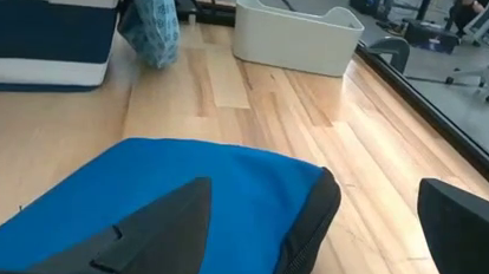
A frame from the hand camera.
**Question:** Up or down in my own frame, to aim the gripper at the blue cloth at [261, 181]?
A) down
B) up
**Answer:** A)

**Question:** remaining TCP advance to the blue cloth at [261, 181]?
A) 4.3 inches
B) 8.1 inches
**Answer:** A)

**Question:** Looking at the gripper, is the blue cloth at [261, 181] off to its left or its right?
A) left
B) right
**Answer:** A)

